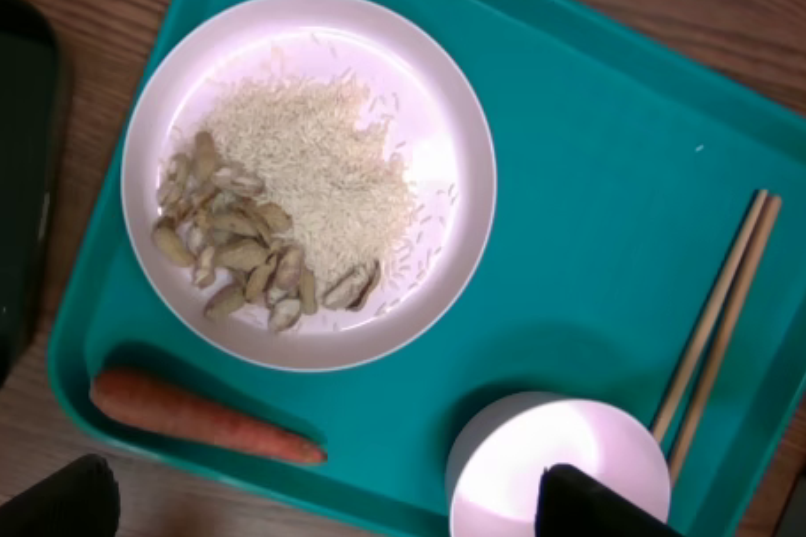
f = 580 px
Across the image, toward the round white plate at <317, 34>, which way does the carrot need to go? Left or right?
right
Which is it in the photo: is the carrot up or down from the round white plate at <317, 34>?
down
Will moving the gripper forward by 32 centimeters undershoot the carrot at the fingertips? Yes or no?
no
